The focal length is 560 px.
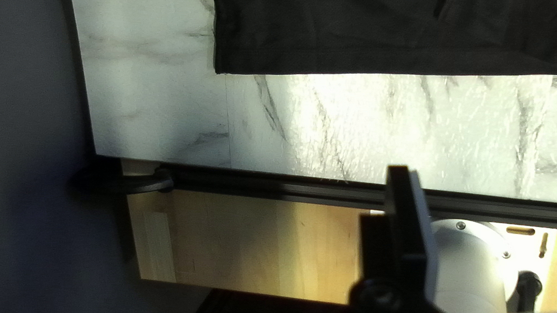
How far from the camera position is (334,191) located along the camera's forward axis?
577mm

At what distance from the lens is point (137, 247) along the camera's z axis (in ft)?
2.31

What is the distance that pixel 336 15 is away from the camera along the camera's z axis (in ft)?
1.70

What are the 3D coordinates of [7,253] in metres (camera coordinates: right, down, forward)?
(-0.254, 0.093, 0.556)

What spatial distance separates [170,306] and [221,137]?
0.39m

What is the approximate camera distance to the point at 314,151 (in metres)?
0.58

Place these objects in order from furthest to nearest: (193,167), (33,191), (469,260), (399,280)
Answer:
(193,167) > (33,191) > (469,260) > (399,280)

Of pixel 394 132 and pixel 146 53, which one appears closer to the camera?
pixel 394 132

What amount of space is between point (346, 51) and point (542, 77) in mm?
178

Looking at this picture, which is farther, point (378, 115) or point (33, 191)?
point (33, 191)

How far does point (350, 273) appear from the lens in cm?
62.6

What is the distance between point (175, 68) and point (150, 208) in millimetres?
178

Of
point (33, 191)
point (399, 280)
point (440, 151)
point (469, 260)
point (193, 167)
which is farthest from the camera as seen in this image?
point (193, 167)

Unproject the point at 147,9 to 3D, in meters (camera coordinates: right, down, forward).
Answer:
(-0.125, -0.142, 0.572)

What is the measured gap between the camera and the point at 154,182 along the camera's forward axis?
2.004 feet

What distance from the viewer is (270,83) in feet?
1.85

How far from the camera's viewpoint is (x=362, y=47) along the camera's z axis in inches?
20.49

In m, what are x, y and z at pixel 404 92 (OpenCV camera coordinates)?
(0.119, -0.060, 0.526)

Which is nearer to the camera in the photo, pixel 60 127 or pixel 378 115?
pixel 378 115

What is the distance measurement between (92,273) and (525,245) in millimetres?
493

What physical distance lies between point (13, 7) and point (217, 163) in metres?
0.23

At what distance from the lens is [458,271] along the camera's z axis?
0.47 meters

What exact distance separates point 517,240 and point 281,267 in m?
0.27
